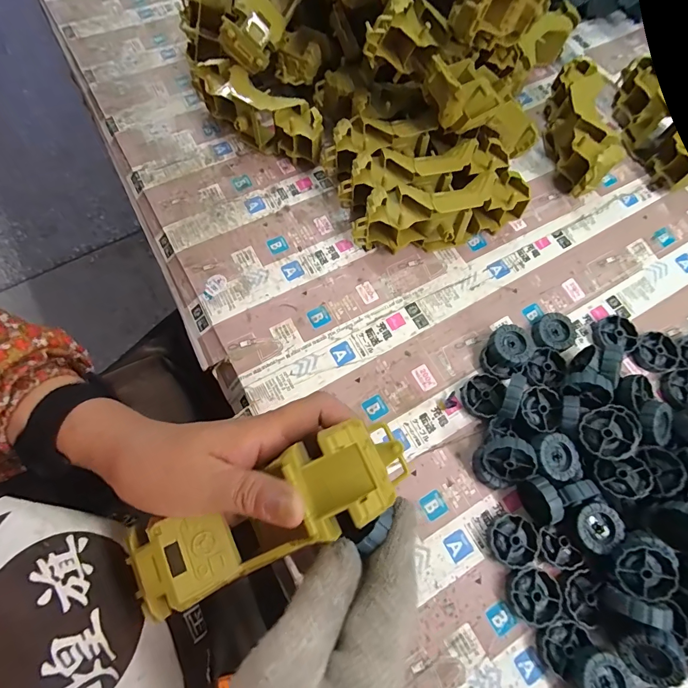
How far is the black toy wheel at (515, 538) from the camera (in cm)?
31.8
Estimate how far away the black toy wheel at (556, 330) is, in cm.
37.6
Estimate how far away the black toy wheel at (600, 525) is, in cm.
30.8
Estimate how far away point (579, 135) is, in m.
0.414
